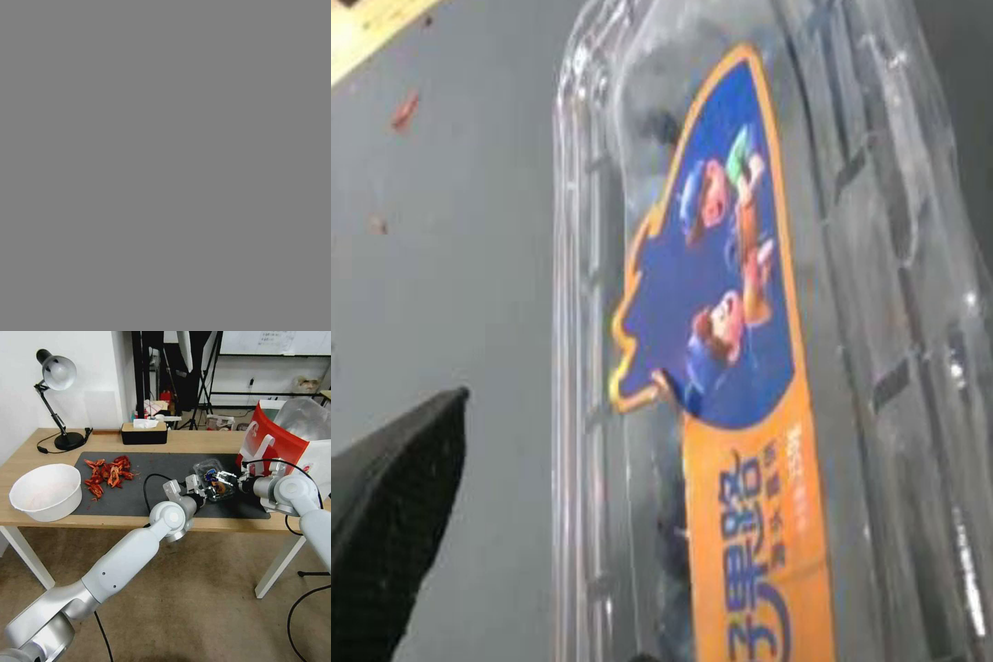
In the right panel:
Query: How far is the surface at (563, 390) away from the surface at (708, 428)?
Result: 4 inches.
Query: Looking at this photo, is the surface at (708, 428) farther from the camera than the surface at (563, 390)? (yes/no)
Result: No.
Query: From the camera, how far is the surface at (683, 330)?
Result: 6 inches.
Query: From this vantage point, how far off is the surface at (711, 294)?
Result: 6 inches.
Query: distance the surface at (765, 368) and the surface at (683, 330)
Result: 1 inch.
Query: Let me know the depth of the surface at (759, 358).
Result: 5 inches.
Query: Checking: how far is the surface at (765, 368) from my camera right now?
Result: 5 inches.
